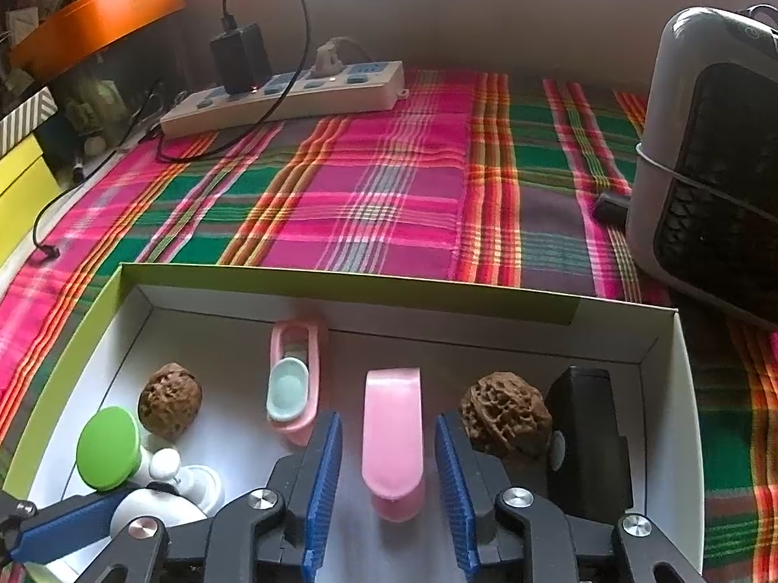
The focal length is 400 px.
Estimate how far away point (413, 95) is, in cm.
32.2
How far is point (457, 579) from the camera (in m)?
0.10
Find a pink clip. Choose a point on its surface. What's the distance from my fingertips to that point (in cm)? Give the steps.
Where the fingertips would meet: at (388, 432), depth ~ 12.9 cm
Pink clip: at (392, 418), depth ~ 11.7 cm
Ahead = object depth - fingertip depth = 11.7 - 12.9 = -1.2 cm
Right of the fingertips ~ 0.1 cm
Down from the fingertips ~ -0.8 cm
Distance = sqrt(ahead**2 + right**2 + down**2) = sqrt((-1.2)**2 + 0.1**2 + (-0.8)**2) = 1.4 cm
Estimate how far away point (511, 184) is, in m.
0.22
